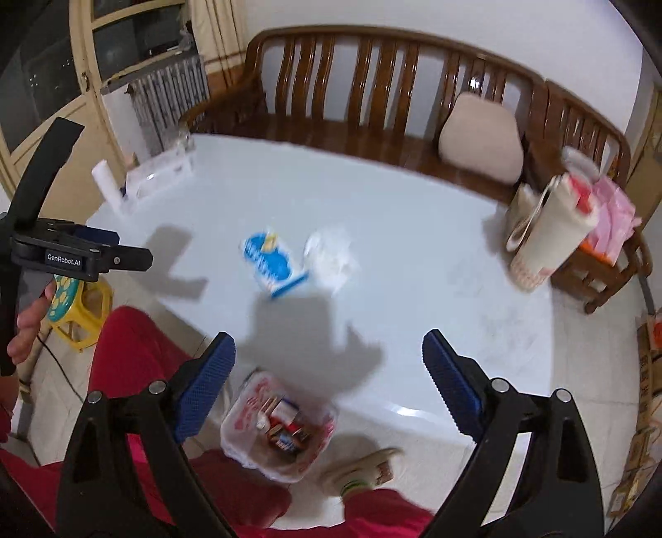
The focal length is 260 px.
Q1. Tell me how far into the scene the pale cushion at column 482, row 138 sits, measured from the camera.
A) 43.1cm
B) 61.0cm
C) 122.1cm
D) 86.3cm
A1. D

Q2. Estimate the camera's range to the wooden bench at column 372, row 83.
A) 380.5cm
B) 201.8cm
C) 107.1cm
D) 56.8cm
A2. C

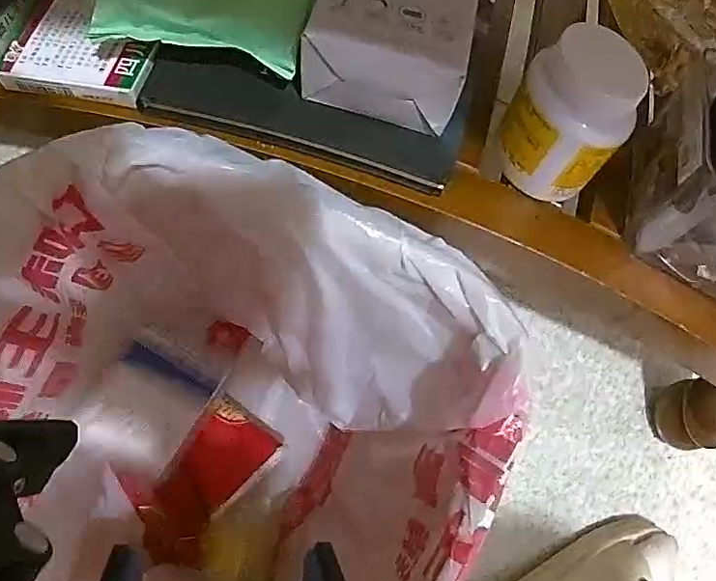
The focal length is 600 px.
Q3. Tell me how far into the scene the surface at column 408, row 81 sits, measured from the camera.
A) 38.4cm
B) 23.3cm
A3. B

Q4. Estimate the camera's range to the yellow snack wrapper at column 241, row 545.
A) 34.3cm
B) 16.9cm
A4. A

